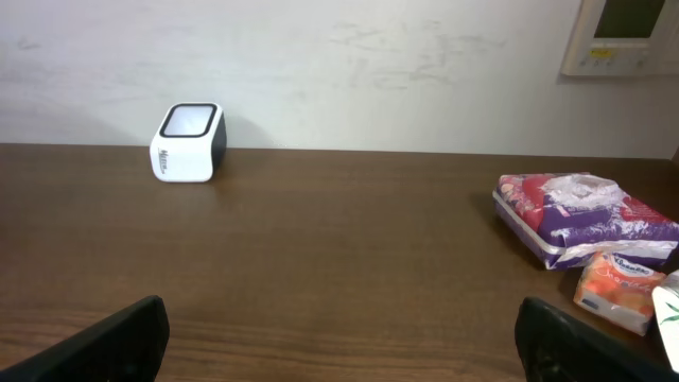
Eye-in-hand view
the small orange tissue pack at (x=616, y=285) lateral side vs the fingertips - right
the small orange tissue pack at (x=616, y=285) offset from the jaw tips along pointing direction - 17.3 centimeters
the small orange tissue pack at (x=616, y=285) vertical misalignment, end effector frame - down: 13.4 centimeters
